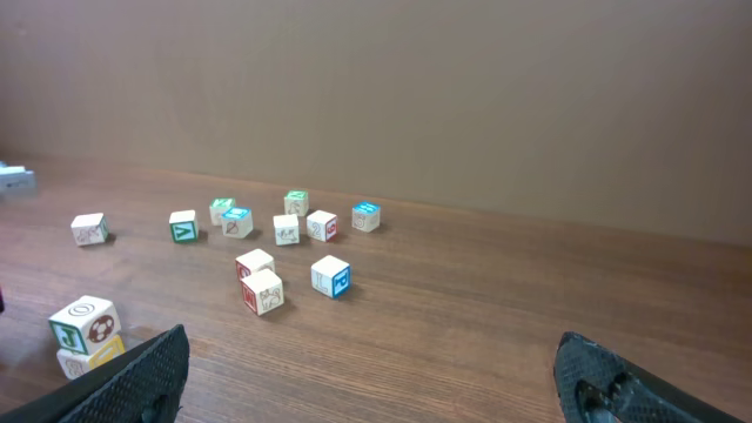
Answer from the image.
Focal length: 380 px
Prompt: If the pale cube at (85, 323) rolls and bumps the blue-faced cube at (330, 269), does the blue-faced cube at (330, 269) get pushed left or right as the camera sees it?
Response: right

Prompt: To pan the camera from the pale cube at (85, 323) toward the blue-faced cube at (330, 269), which way should it not turn, left or right?
Response: left

